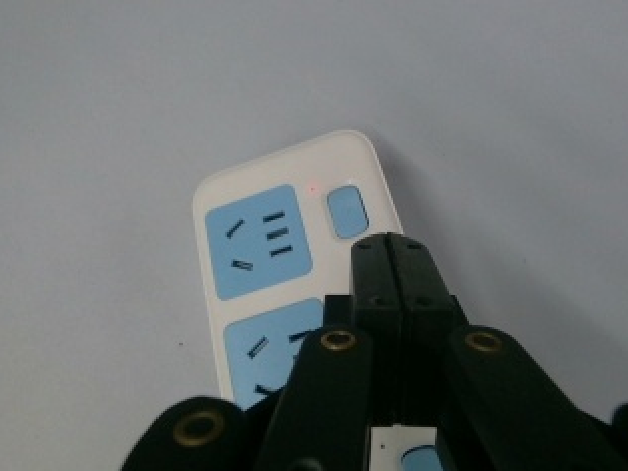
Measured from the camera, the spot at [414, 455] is 110 mm away.
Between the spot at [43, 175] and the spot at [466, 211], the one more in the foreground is the spot at [466, 211].
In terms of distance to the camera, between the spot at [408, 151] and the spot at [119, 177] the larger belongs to the spot at [119, 177].
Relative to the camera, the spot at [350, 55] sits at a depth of 201 mm.
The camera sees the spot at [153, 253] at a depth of 194 mm.
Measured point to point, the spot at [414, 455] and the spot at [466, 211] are 92 mm apart.
